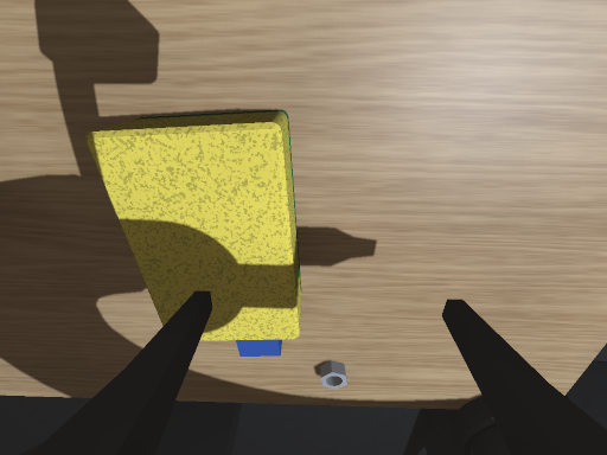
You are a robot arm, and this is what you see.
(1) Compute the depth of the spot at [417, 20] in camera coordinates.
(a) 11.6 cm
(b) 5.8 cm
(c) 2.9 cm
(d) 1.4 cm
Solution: (a)
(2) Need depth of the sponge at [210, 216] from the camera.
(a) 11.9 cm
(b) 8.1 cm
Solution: (a)
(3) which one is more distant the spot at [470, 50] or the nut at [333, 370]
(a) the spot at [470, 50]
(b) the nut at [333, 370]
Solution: (b)
